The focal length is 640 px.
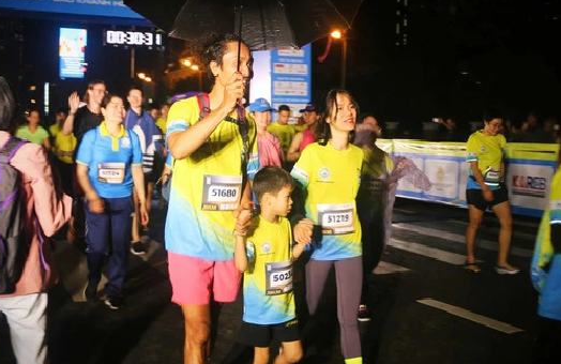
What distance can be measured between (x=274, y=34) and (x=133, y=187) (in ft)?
11.3

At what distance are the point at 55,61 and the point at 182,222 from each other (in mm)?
46806

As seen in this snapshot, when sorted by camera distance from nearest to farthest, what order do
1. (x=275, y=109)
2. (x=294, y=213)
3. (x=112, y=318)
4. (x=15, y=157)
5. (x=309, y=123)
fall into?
(x=15, y=157), (x=294, y=213), (x=112, y=318), (x=309, y=123), (x=275, y=109)

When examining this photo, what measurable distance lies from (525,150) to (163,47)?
12149 millimetres

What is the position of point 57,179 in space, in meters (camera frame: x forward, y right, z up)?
(3.53, -1.22, 0.02)

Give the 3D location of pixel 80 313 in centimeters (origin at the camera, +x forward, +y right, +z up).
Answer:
(639, -197, -130)

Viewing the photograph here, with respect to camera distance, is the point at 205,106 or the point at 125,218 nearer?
the point at 205,106

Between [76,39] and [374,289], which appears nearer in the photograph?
[374,289]

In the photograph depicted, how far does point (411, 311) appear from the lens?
6.40 meters

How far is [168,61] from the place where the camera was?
47358mm

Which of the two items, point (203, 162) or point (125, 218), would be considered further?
point (125, 218)

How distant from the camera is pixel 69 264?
775 cm

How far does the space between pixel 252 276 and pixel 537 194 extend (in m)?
9.83

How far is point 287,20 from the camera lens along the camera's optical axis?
13.0 ft

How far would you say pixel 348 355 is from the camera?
13.5 feet

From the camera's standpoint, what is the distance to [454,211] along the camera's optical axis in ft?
46.8

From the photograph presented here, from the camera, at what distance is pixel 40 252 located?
136 inches

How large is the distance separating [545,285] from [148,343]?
136 inches

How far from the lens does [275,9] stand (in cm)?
390

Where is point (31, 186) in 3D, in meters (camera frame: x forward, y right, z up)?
(3.38, -1.30, -0.02)

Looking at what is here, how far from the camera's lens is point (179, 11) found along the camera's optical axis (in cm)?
390

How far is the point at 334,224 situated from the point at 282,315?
721mm

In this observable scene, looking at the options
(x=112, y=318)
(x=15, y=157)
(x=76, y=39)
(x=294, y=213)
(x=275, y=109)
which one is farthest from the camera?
(x=76, y=39)
